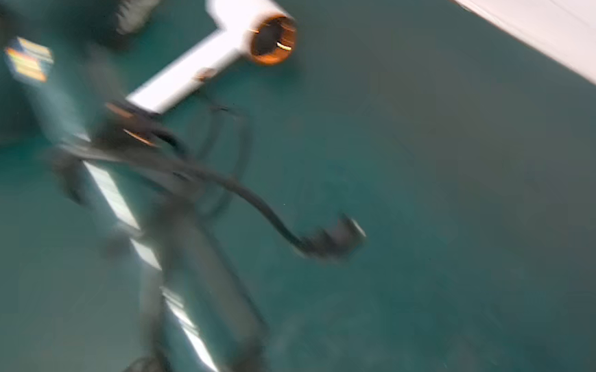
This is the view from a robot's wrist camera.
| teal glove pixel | no teal glove in view |
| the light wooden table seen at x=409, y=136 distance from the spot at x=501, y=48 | no light wooden table in this image |
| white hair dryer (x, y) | x=246, y=20 |
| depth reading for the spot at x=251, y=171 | 587mm |
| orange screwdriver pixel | not in view |
